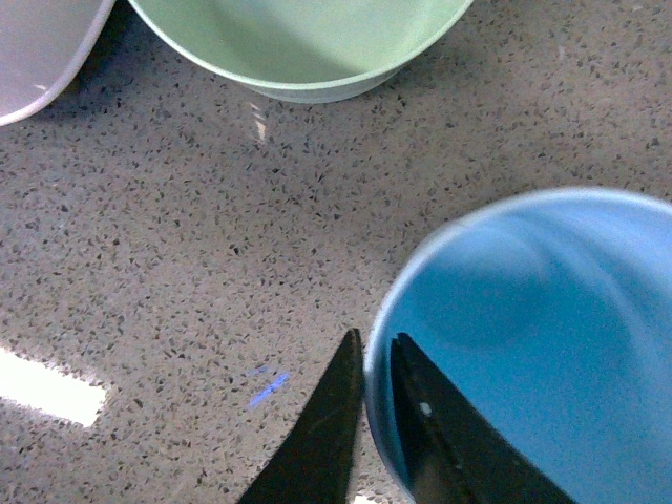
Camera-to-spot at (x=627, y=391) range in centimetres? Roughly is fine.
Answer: 12 cm
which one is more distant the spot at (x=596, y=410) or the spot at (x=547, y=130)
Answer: the spot at (x=547, y=130)
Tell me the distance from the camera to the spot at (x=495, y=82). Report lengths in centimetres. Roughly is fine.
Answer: 17 cm
